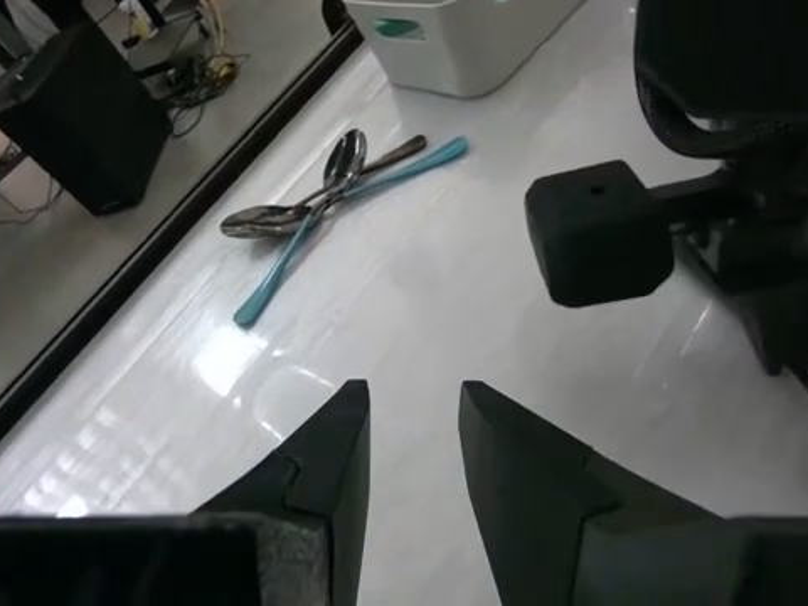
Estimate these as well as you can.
how far sideways is the teal handle at column 450, row 152 from the tool tip
Give it in cm. A rough figure will do. Write numbers in words. -> Right five centimetres
How far forward of the tool tip is the white bin at column 453, row 44, along the tool axis? Give it in cm. A rough figure will do. Write numbers in words. -> Thirty-three centimetres
Fingertips to the spoon at column 258, row 221, what's the distance? Give it in cm. A rough figure will do. Write numbers in words. -> Thirty-three centimetres
How far should the hand move laterally to line up with the white bin at column 453, row 44? Give it in cm. A rough figure will do. Write numbers in words. -> Right five centimetres
From the fingertips, how far forward (along the gripper axis) is the teal handle at column 450, row 152? Give it in cm. A rough figure will do. Write numbers in words. -> Thirty-one centimetres
